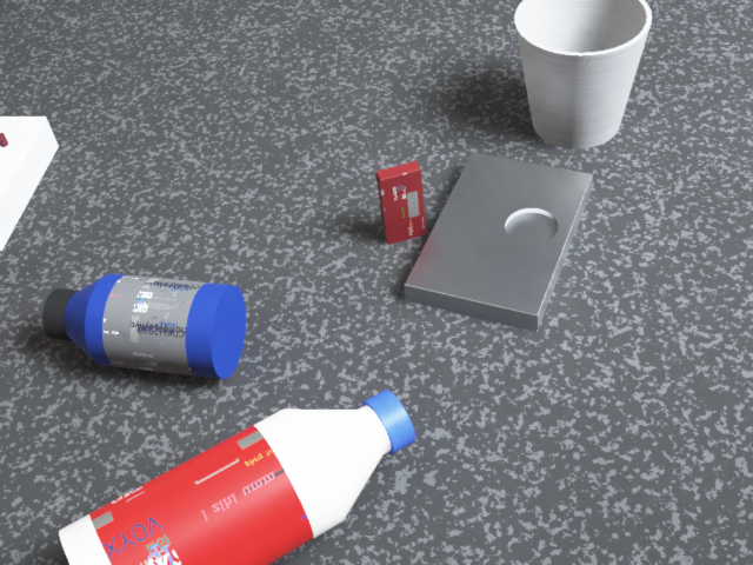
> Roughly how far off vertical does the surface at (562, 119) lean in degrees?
Roughly 9°
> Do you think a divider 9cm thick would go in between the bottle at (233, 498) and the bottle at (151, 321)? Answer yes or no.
No
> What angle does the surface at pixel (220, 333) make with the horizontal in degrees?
Roughly 90°
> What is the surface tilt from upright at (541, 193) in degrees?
Roughly 90°
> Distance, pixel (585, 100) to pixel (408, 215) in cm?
Roughly 14cm
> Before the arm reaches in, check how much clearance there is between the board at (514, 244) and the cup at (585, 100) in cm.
Roughly 3cm
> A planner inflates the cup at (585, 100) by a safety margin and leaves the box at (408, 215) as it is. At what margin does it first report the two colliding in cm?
Roughly 11cm
